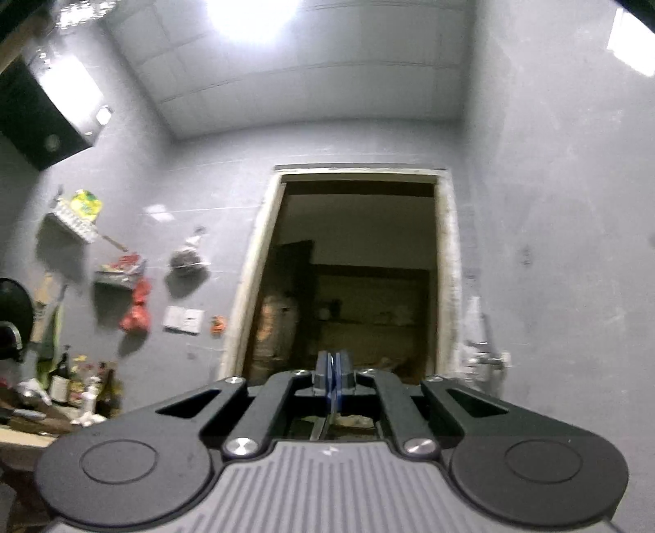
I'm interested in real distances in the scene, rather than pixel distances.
the point at (340, 147) → the point at (537, 182) length: 94.2 cm
estimated depth of the point at (340, 147): 126.8 cm
est. distance the point at (88, 317) to the point at (534, 140): 169.9 cm
farther object (the point at (331, 224) | the point at (534, 140)): the point at (331, 224)
